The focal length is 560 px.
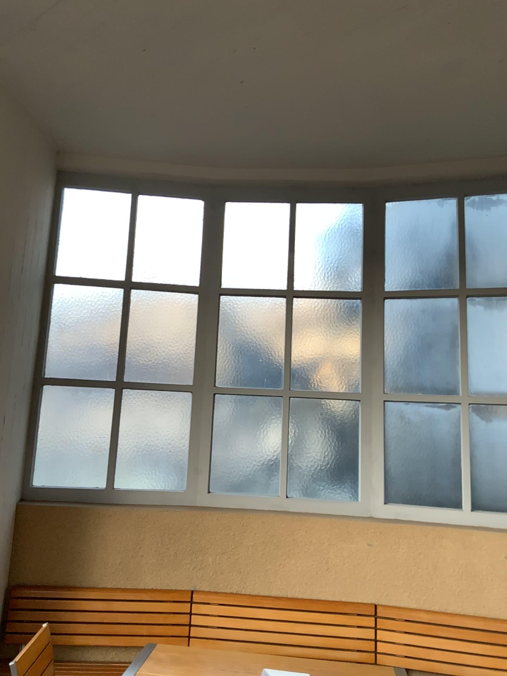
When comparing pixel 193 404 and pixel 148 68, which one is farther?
pixel 193 404

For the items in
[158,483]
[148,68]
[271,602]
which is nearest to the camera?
[148,68]

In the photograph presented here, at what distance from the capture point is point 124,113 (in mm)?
3258

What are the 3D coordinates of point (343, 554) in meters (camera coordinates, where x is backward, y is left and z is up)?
(-3.37, -0.55, -1.35)

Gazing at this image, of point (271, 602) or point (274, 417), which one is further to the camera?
point (274, 417)

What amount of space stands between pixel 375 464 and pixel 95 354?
199cm

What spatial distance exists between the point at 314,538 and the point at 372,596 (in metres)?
0.46

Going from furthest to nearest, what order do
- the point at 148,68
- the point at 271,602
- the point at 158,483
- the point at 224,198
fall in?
the point at 224,198 > the point at 158,483 > the point at 271,602 > the point at 148,68

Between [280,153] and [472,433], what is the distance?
84.7 inches

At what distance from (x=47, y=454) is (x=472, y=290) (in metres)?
2.97

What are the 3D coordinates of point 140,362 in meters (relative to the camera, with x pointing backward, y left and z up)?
(-3.81, 0.77, -0.21)

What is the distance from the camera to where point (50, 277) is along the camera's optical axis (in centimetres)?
374

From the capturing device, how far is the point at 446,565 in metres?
3.26

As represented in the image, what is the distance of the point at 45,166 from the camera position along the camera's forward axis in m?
3.49

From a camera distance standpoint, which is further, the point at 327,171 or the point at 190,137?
the point at 327,171

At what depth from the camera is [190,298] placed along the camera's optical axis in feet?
12.9

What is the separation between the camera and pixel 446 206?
12.5 feet

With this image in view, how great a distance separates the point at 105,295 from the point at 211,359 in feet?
2.80

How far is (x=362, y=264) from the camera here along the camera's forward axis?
3.87 meters

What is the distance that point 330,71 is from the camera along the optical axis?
9.19 ft

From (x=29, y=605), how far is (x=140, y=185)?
9.04 ft

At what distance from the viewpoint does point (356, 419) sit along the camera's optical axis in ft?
12.1

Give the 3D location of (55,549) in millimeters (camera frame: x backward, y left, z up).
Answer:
(-3373, 1187, -1317)
